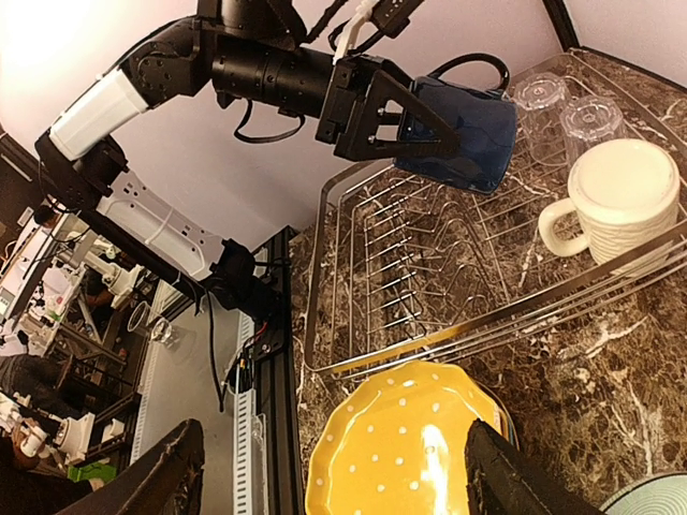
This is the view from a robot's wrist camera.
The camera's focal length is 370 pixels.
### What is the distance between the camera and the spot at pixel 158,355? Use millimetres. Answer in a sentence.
The spot at pixel 158,355 sits about 840 mm away.

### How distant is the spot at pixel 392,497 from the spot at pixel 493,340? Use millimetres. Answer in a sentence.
That's roughly 187 mm.

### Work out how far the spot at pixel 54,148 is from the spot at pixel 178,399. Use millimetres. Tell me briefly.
Roughly 523 mm in a straight line.

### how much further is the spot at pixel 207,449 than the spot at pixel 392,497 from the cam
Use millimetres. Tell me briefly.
264 mm more distance.

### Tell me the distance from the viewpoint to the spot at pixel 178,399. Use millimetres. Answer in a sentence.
It's roughly 659 mm from the lens.

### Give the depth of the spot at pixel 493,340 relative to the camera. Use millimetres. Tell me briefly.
Maybe 350 mm.

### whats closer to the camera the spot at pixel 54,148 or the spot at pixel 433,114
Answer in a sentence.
The spot at pixel 433,114 is closest.

